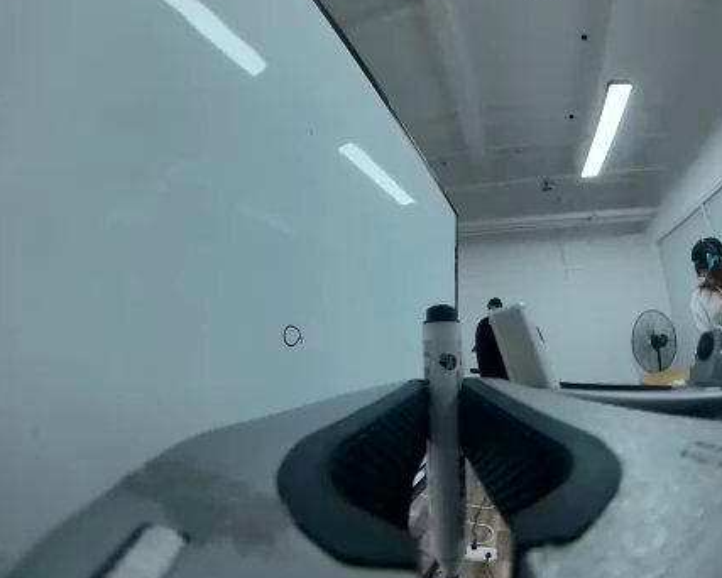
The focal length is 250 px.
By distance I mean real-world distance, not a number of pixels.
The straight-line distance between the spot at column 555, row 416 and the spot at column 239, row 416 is 1 ft.
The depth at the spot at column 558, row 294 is 10 ft.
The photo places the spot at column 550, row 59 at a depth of 4 ft.
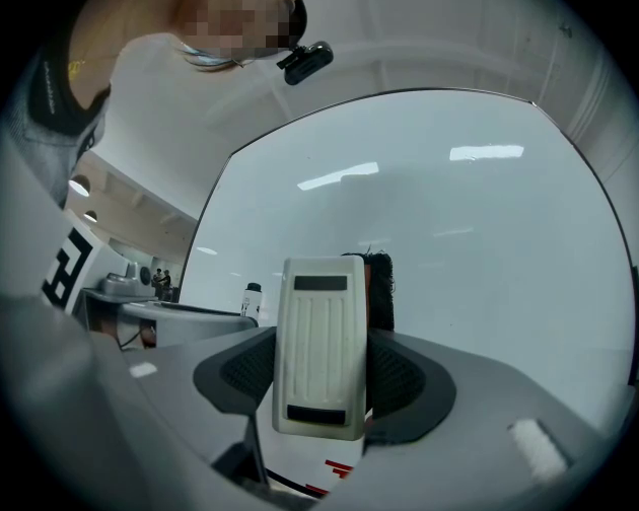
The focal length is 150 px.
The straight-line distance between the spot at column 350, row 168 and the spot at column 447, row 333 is 1 ft.
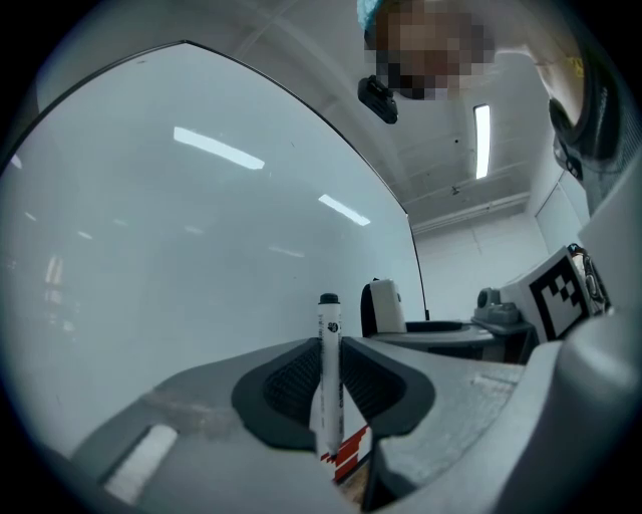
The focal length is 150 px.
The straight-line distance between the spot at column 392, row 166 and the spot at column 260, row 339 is 9 ft.
